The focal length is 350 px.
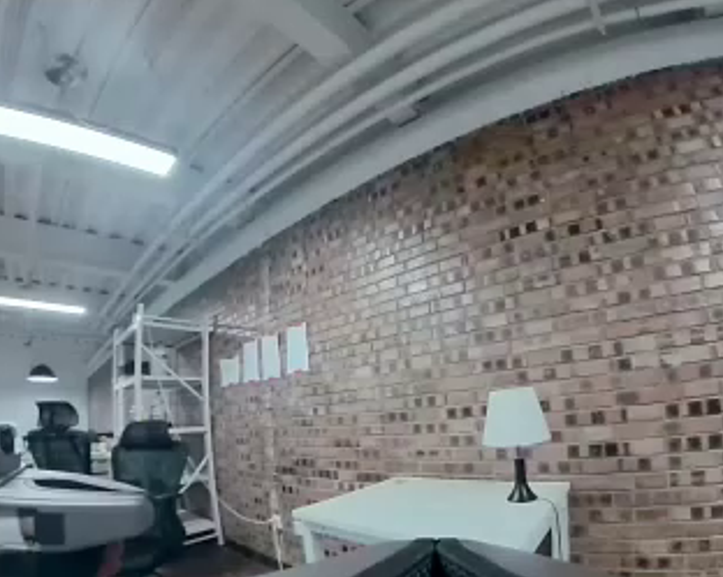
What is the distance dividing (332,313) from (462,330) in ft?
2.783

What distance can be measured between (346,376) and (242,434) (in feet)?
4.050

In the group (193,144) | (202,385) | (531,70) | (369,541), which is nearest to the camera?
(369,541)

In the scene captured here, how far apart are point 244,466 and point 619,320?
8.619 feet

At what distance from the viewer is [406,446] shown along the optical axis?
1.512m

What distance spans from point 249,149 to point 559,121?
166.8 cm

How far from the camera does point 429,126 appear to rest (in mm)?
1903

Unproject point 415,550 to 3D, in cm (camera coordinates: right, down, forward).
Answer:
(1.3, 7.6, 8.3)

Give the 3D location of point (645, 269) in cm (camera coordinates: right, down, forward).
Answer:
(99.8, -11.5, 101.6)

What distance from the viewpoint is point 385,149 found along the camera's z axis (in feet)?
6.846

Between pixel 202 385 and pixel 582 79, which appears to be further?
pixel 202 385

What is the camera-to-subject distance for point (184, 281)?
3.865m

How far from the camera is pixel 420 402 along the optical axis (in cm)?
151.8

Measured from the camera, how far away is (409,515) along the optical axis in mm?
914

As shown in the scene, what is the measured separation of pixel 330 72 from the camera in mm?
1740

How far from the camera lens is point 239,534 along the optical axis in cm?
237.2

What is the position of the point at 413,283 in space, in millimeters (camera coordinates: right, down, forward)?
(251, -26, 1706)

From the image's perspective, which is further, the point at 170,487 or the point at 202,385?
the point at 202,385

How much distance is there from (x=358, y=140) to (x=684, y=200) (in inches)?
73.45

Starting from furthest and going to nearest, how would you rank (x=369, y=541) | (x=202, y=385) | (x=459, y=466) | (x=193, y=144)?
(x=202, y=385) > (x=193, y=144) > (x=459, y=466) > (x=369, y=541)

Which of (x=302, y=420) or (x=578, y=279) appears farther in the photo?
(x=302, y=420)

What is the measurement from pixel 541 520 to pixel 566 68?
1916 mm

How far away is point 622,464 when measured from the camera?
0.887m
